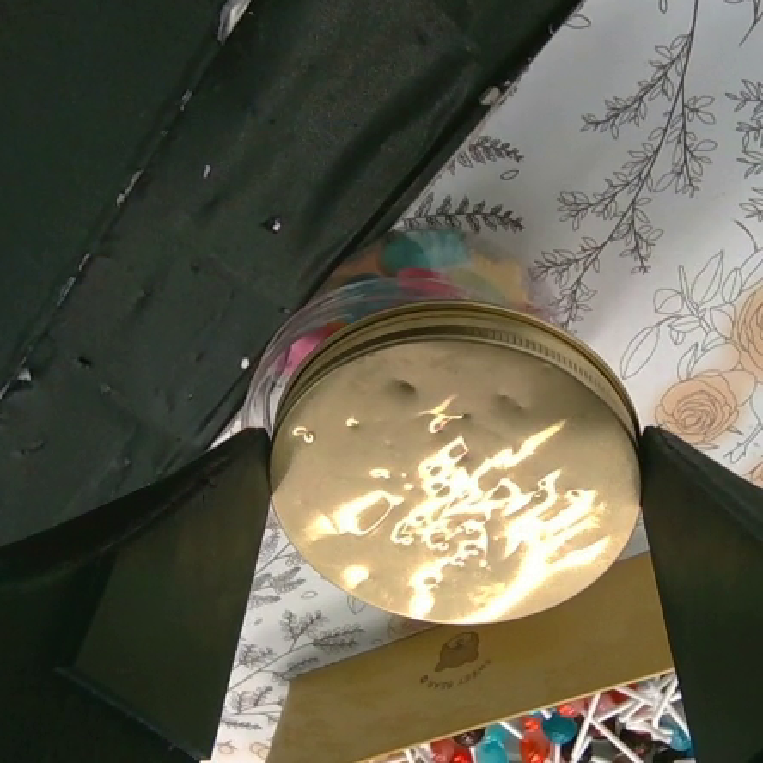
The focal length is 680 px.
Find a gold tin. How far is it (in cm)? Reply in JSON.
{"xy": [454, 470], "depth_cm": 14.0}
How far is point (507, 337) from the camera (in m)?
0.127
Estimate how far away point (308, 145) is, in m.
0.194
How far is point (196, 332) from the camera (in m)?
0.226
